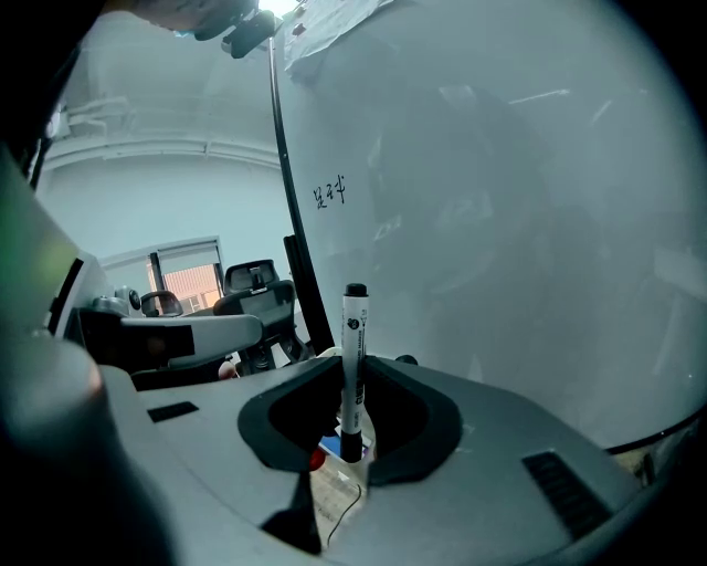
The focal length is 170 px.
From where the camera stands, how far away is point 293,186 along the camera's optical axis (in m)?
0.196

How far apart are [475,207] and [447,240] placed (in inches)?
1.15

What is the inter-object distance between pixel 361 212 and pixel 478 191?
0.309 ft

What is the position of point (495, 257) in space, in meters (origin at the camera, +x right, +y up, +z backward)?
(0.093, 0.013, -0.089)

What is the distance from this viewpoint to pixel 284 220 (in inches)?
93.59

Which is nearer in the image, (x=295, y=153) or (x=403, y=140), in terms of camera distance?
(x=403, y=140)

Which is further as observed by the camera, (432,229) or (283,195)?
(283,195)

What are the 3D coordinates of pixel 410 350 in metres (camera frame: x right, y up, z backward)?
(0.056, -0.071, -0.148)

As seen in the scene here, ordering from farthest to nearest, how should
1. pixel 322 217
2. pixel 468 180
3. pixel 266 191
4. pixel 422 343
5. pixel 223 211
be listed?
pixel 266 191 → pixel 223 211 → pixel 322 217 → pixel 422 343 → pixel 468 180

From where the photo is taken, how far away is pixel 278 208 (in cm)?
231.6

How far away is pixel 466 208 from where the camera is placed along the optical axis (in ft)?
0.305

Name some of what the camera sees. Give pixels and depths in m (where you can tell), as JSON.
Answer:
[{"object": "glass whiteboard", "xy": [498, 220]}, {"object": "white whiteboard marker", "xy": [355, 343], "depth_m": 0.102}]

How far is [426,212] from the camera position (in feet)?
0.363

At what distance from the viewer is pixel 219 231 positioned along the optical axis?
5.619 ft

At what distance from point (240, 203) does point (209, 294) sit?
4.151 feet

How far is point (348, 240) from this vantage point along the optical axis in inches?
6.38

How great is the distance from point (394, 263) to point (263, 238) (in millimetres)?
2424

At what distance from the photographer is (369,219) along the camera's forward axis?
142 mm
